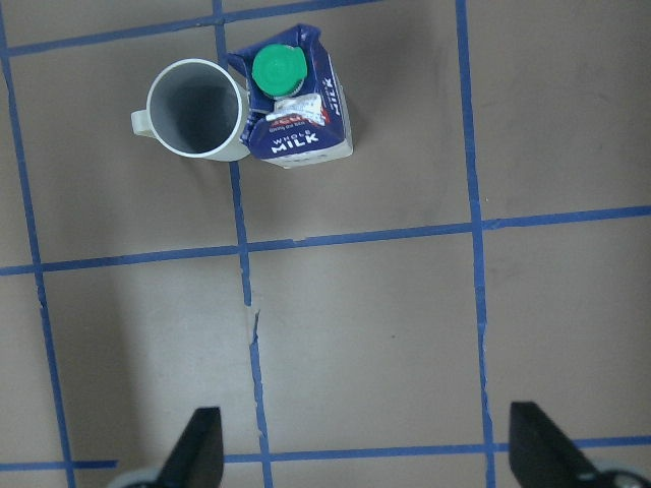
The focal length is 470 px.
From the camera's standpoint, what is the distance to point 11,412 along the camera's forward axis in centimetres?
56.2

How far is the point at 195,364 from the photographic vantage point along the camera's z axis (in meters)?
0.531

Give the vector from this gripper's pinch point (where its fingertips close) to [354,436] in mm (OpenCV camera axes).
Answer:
(18, 155, 362)

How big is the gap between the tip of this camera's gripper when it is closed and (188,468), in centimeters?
6.6

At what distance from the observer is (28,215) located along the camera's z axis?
532 mm

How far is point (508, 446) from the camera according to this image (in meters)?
0.506

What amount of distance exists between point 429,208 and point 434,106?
103mm

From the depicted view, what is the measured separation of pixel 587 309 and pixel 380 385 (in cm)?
22.7

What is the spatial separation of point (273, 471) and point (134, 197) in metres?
0.343

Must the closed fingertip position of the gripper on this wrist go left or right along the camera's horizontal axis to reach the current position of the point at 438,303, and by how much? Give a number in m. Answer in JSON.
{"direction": "right", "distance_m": 0.105}

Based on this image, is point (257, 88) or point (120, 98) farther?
point (120, 98)

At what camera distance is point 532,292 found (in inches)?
19.12

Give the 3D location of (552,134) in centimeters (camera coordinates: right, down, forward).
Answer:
(22.2, -10.8, 46.6)

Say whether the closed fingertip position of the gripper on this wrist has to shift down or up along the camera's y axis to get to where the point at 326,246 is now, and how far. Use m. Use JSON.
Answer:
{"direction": "up", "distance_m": 0.055}

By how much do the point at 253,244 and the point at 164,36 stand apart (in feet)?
0.779

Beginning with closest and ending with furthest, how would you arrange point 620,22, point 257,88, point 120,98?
point 257,88 < point 620,22 < point 120,98

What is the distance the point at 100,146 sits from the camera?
1.688 ft

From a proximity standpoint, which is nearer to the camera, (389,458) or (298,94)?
(298,94)

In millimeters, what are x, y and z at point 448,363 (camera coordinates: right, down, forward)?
(128, 127, 503)

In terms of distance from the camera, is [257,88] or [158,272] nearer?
[257,88]

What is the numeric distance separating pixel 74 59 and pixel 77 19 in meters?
0.041

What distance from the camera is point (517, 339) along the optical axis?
49.2cm

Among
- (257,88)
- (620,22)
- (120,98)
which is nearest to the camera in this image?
(257,88)

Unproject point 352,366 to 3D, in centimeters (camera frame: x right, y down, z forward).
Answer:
(2.7, 13.3, 51.3)

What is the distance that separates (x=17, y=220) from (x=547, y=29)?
597 mm

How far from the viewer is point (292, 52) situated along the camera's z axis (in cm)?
29.4

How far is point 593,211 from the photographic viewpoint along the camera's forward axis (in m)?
0.471
